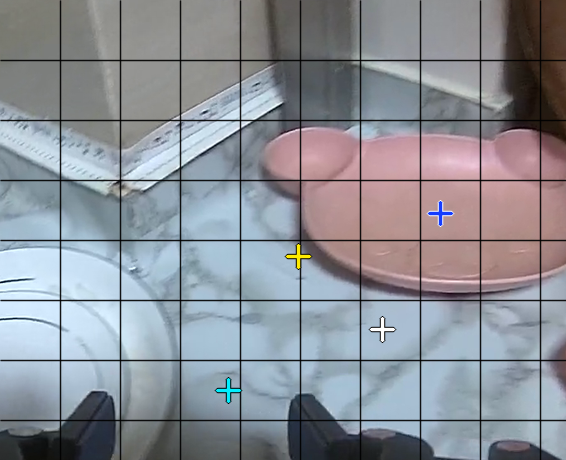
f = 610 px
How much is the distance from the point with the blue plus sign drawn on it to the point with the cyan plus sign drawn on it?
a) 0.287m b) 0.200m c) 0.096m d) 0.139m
b
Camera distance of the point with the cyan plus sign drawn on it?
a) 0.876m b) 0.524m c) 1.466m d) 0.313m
d
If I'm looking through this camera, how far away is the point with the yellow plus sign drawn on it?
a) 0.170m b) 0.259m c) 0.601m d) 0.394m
d
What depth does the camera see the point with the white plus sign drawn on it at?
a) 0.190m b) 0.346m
b
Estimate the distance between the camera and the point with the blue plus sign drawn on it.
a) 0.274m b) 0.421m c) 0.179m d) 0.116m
b
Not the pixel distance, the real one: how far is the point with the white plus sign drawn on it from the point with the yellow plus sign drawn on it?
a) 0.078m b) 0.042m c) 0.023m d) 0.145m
a
